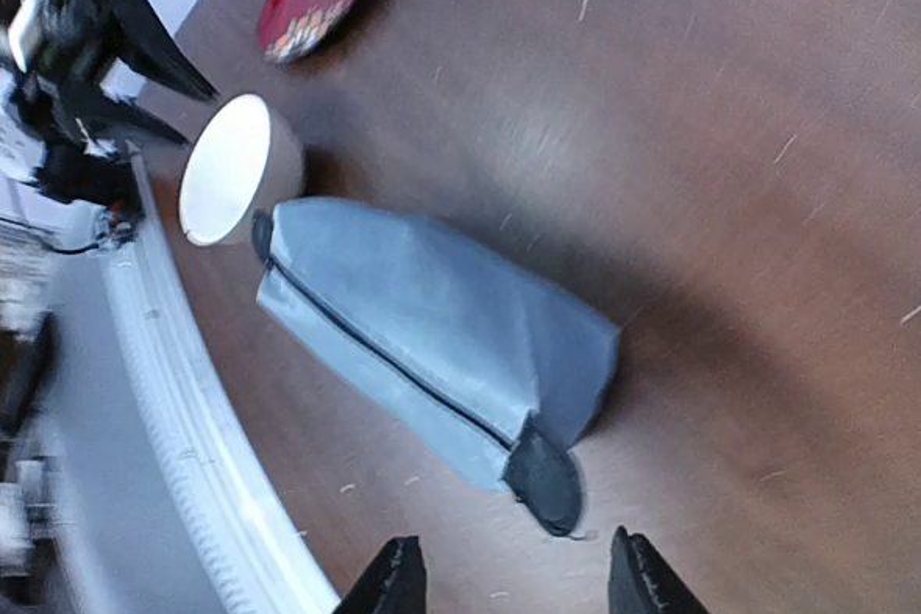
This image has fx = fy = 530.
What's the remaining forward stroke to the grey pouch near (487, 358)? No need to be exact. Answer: The grey pouch near (487, 358): 10 cm.
